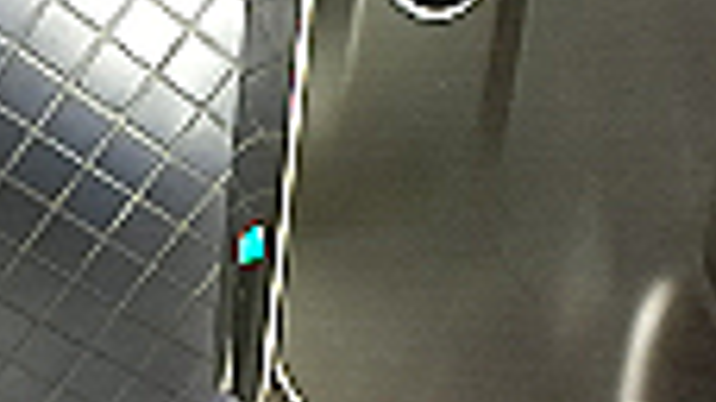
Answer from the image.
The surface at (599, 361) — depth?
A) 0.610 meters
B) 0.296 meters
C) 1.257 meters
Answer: B) 0.296 meters
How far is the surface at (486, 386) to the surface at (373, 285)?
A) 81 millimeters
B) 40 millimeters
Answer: A) 81 millimeters
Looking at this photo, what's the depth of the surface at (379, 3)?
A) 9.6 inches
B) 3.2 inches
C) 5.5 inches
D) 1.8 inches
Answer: A) 9.6 inches
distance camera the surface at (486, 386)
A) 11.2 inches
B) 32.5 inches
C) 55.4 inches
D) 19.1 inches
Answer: A) 11.2 inches
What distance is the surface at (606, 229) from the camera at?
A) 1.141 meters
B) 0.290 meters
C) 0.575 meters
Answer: B) 0.290 meters
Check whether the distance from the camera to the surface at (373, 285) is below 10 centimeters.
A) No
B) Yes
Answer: A) No
